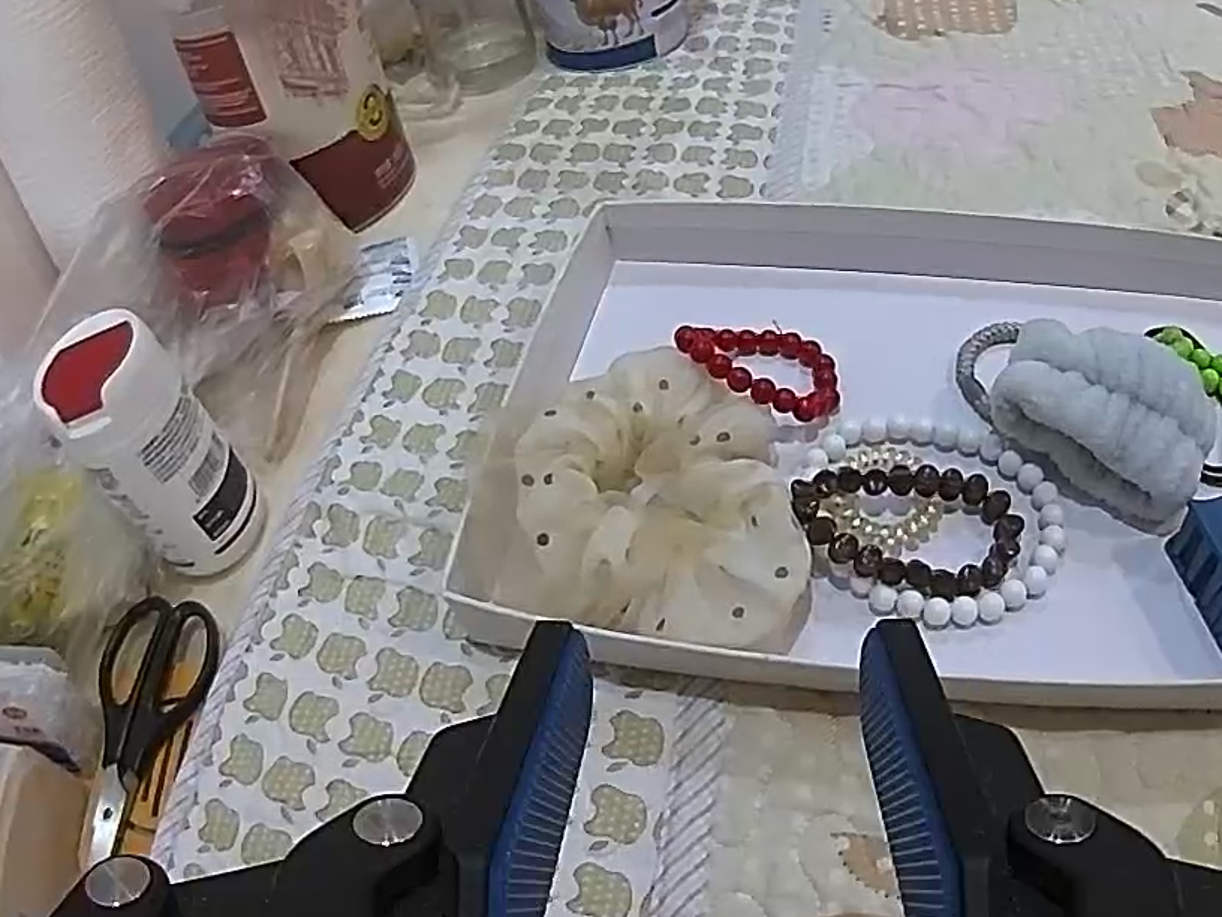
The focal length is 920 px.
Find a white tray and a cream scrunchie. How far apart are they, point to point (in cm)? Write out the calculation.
White tray: at (890, 286), depth ≈ 40.6 cm
Cream scrunchie: at (656, 516), depth ≈ 30.2 cm
Offset in the image plane ≈ 13.2 cm
Depth offset = 40.6 - 30.2 = 10.4 cm
Straight-line distance = sqrt(offset in the image plane^2 + depth offset^2) = sqrt(13.2^2 + 10.4^2) = 16.8 cm
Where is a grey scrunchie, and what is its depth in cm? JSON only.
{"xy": [1105, 408], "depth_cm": 29.7}
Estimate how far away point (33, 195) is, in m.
0.354
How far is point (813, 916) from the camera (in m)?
0.240
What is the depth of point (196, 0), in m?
0.363
